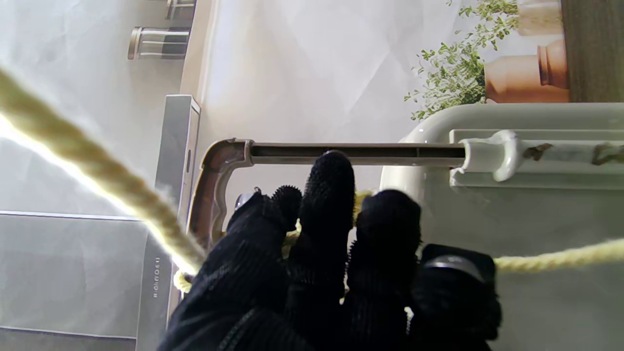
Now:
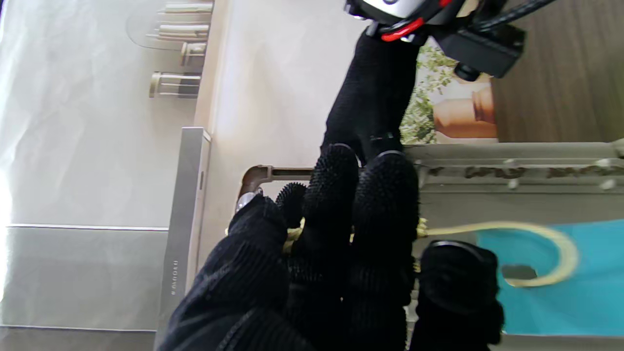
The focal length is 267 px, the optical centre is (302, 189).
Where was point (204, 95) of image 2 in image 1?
[192, 55]
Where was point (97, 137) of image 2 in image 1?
[69, 108]
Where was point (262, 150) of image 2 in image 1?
[258, 122]
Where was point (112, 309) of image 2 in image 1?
[87, 311]
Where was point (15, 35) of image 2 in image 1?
out of view
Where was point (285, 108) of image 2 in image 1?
[292, 70]
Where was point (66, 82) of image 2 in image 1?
[35, 43]
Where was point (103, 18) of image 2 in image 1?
out of view
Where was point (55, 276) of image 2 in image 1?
[25, 270]
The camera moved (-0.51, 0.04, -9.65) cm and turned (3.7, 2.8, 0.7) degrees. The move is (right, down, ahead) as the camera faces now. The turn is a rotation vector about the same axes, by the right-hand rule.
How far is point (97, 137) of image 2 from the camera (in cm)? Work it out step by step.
Same point in image 1: (69, 108)
Lens distortion: small
Corrected for the turn = (69, 108) rotated by (-3.7, -2.8, -0.7) degrees = (48, 126)
Shift in x = 48 - 97 = -49 px
Pixels from centre = 48 - 302 = -254 px
Depth = (focal length * move right - pixels from centre * move ahead) / shift = (267 * (-0.51) - (-254) * (-9.65)) / (-49) = (-136.17 - 2451.1) / (-49) = -2587.27 / (-49) = 52.8 cm
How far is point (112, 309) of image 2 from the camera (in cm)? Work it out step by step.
Same point in image 1: (87, 311)
Lens distortion: small
Corrected for the turn = (87, 311) rotated by (-3.7, -2.8, -0.7) degrees = (58, 341)
Shift in x = 58 - 112 = -54 px
Pixels from centre = 58 - 302 = -244 px
Depth = (focal length * move right - pixels from centre * move ahead) / shift = (267 * (-0.51) - (-244) * (-9.65)) / (-54) = (-136.17 - 2354.6) / (-54) = -2490.77 / (-54) = 46.1 cm
